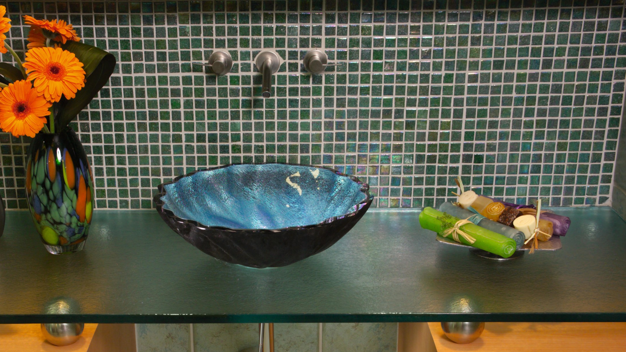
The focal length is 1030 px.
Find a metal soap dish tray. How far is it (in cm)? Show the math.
Location: (516, 254)
Endpoints: (436, 239), (560, 247)
Apparent size = sqrt((560 - 436)^2 + (247 - 239)^2) = 124 px
True size ≈ 22.0 cm
Depth = focal length * true size / apparent size = 1030 * 22.0 / 124 = 182.7 cm
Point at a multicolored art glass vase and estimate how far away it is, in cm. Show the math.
Location: (60, 190)
Endpoints: (54, 134), (65, 252)
Apparent size = sqrt((65 - 54)^2 + (252 - 134)^2) = 119 px
True size ≈ 20.9 cm
Depth = focal length * true size / apparent size = 1030 * 20.9 / 119 = 180.9 cm
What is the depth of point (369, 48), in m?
1.982
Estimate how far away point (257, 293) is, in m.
1.689
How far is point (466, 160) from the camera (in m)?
2.050
